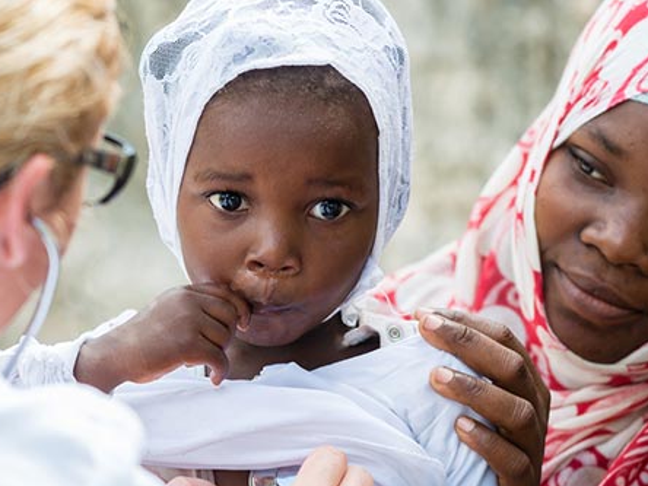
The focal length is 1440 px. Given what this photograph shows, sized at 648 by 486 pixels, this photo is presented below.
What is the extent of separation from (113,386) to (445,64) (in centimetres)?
449

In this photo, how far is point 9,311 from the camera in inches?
74.0

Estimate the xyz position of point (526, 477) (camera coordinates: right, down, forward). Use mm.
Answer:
(336, 391, 2422)

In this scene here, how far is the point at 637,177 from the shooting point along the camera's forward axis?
9.39 feet

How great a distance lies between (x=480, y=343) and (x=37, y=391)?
3.41 ft

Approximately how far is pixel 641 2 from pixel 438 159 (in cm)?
381

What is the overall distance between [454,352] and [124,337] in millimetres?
578

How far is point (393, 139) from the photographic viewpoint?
246 cm

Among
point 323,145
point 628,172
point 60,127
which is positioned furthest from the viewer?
point 628,172

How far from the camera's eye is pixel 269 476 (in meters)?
2.48

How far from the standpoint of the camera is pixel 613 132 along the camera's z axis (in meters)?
2.91

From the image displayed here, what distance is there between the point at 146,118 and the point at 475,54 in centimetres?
432

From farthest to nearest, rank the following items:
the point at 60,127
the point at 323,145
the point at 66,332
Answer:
the point at 66,332 > the point at 323,145 > the point at 60,127

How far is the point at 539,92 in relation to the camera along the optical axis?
6.71 metres

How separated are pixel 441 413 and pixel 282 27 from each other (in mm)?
707

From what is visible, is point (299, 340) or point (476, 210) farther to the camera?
point (476, 210)

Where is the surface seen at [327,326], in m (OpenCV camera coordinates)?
(0.01, 0.15, 2.61)

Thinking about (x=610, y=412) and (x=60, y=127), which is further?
(x=610, y=412)

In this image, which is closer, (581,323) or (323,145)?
(323,145)

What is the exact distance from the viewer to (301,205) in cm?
233

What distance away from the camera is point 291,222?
2.33 m

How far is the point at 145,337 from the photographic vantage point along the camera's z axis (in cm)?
250

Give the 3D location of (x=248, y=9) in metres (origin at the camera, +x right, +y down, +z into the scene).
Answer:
(-0.13, -0.40, 2.44)
